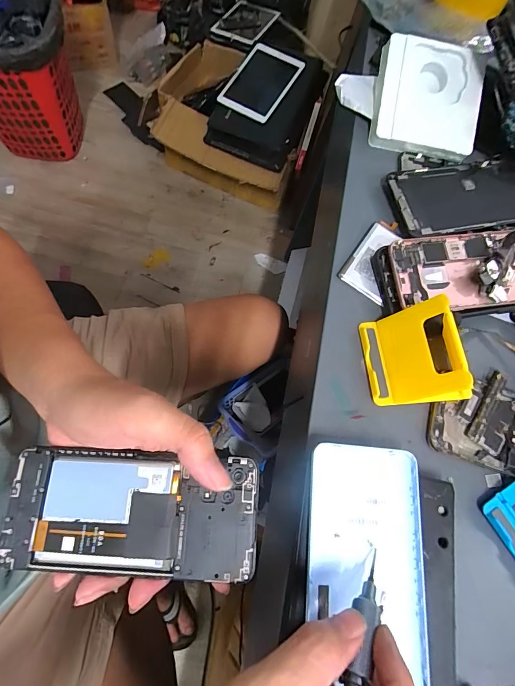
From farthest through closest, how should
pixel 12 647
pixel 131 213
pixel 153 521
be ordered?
pixel 131 213 > pixel 12 647 > pixel 153 521

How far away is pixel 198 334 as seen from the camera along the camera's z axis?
1.611 ft

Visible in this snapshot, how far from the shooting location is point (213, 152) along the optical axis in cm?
101.2

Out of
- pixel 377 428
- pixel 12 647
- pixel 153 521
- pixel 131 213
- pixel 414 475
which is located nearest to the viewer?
pixel 153 521

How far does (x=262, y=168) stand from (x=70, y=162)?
2.135 feet

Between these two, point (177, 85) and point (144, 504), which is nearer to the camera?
point (144, 504)

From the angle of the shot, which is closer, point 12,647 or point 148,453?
point 148,453

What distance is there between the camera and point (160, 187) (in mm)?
1150

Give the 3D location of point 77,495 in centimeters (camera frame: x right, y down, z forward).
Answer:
(-11.7, 9.9, 22.0)

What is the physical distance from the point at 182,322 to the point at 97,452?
28.5cm

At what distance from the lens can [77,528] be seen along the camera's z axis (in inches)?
8.44

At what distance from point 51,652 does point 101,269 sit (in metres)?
0.89

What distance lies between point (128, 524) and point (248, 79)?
1159 millimetres

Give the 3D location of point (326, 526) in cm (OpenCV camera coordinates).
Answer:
(4.6, 12.2, 22.7)

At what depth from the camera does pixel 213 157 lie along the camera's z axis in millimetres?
1019

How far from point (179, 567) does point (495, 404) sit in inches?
10.43

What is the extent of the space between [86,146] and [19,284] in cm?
110.9

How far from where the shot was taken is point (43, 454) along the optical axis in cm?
23.0

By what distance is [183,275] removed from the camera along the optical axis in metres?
1.07

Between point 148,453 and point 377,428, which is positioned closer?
point 148,453

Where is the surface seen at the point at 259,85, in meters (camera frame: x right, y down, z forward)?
(0.006, -0.741, 0.979)

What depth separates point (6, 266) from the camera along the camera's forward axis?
11.81 inches

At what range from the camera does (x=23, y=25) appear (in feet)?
2.72
